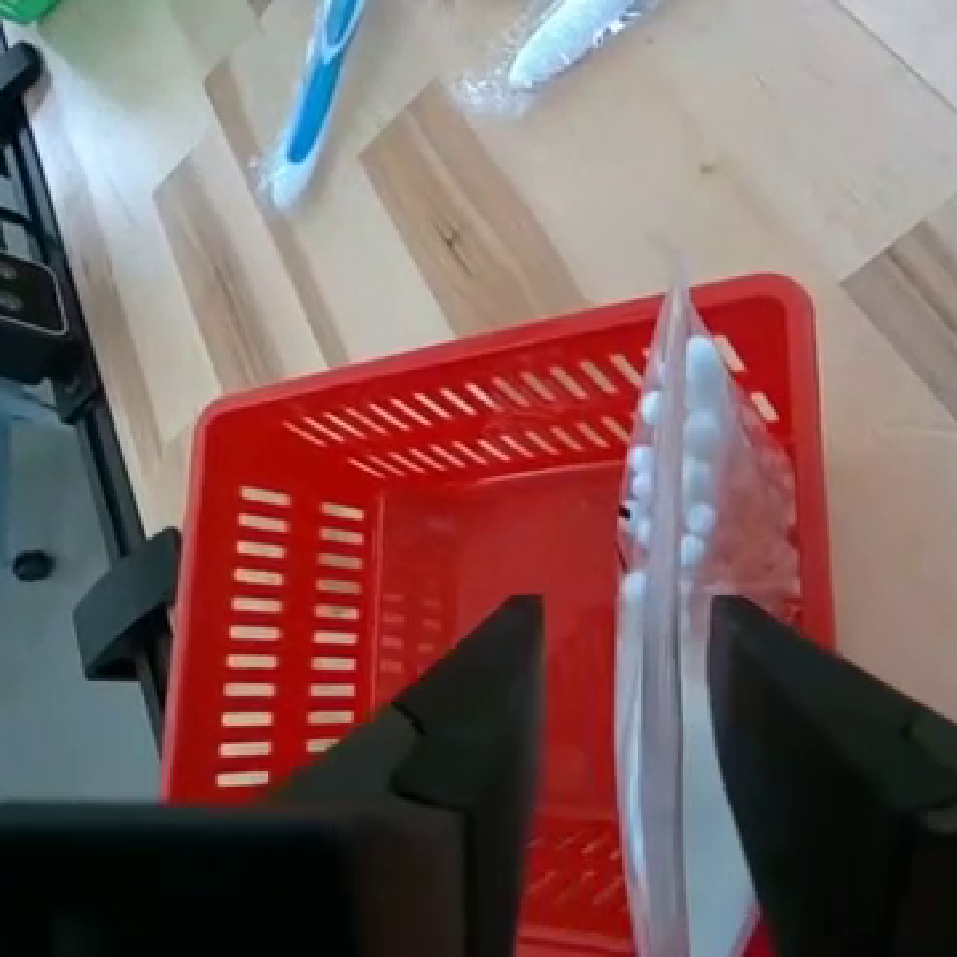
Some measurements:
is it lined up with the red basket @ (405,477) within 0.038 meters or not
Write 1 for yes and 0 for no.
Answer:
0
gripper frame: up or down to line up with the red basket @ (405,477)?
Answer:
down
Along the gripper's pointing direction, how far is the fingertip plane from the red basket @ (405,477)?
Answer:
133 millimeters
